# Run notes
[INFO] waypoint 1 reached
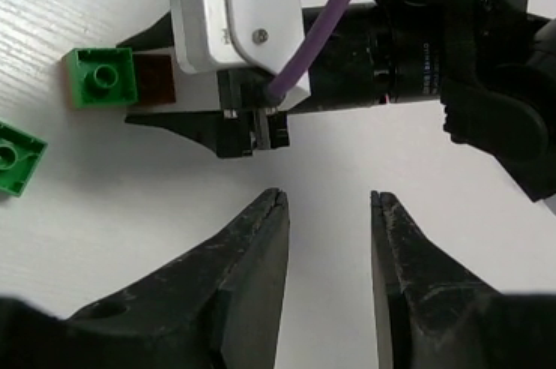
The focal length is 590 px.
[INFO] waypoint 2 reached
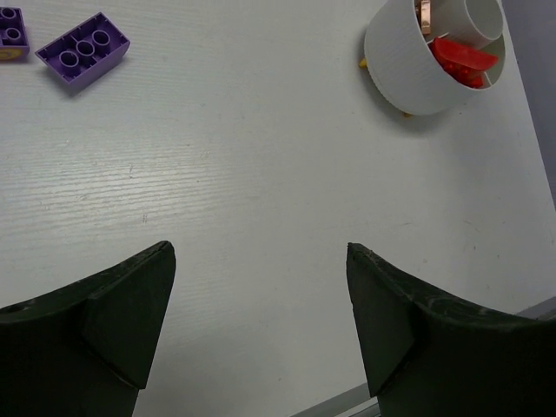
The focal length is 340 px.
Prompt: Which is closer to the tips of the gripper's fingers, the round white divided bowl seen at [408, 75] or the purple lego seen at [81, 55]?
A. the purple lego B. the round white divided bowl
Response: A

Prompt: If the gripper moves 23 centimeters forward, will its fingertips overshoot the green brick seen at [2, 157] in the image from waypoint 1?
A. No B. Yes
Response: B

